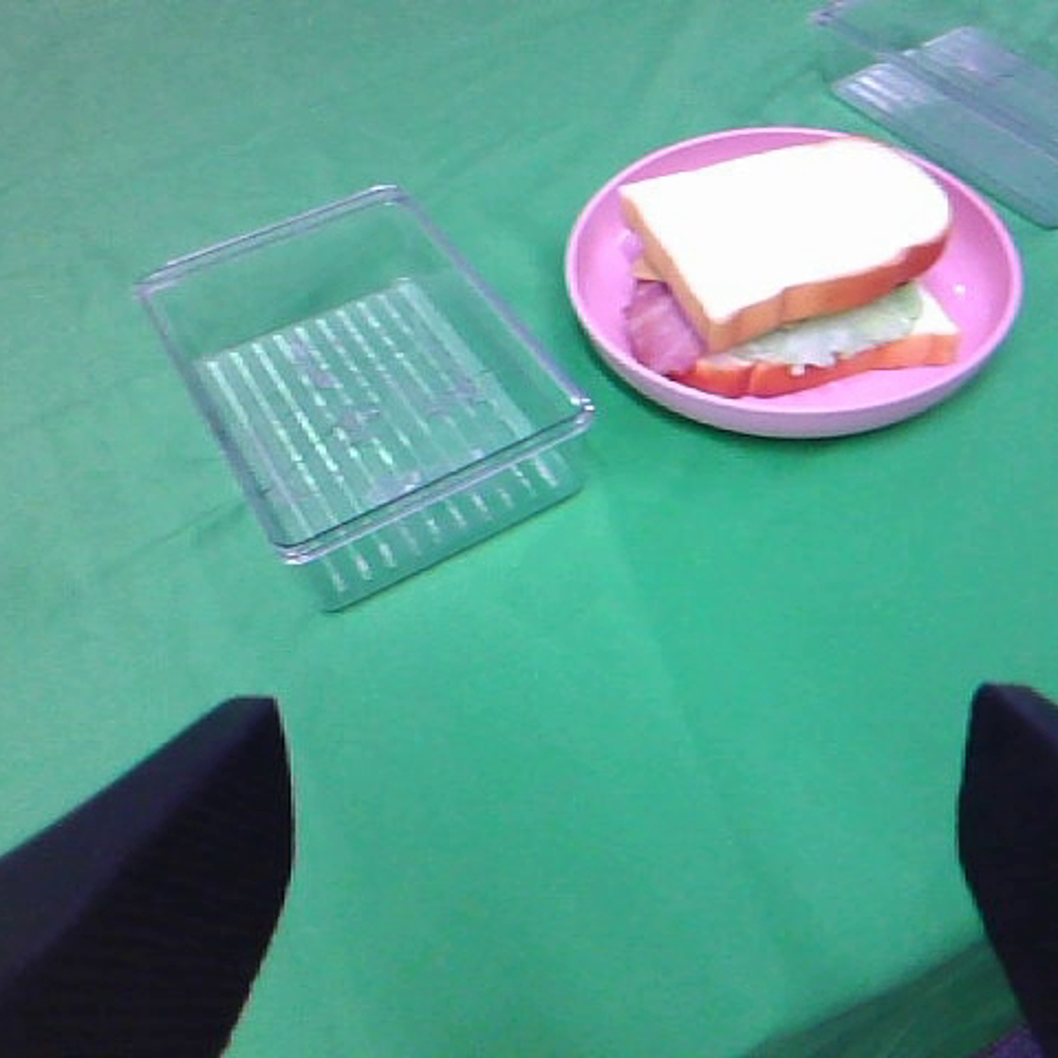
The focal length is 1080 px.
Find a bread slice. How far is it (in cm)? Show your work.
Position in the image: (781, 236)
Edges: (658, 273), (936, 182)
Span in the image = sqrt((936 - 658)^2 + (273 - 182)^2) = 293 px
Physical span ≈ 13.5 cm
Distance from the camera = focal length * physical span / span in the image = 1080 * 13.5 / 293 = 49.8 cm
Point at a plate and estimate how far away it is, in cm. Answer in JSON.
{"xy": [975, 281], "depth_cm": 51.6}
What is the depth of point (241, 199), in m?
0.610
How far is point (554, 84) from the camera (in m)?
0.678
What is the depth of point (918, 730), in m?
0.387
